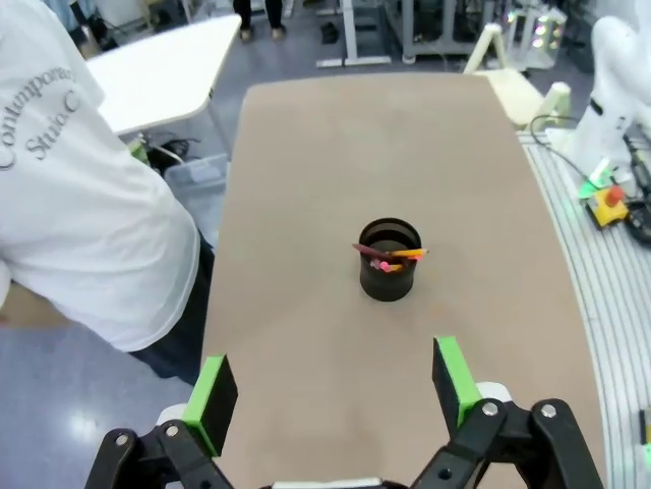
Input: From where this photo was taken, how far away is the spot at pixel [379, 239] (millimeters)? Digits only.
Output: 517
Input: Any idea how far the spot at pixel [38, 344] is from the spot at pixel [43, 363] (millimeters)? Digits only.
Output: 127
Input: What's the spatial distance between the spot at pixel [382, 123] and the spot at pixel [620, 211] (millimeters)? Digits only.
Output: 589
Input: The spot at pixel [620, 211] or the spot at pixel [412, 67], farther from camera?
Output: spot at pixel [412, 67]
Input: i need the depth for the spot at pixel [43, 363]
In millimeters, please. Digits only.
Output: 1514
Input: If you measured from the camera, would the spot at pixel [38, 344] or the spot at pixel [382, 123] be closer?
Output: spot at pixel [382, 123]
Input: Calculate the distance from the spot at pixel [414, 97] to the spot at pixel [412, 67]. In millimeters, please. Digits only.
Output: 1792
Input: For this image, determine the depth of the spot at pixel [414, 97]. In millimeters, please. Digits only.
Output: 770
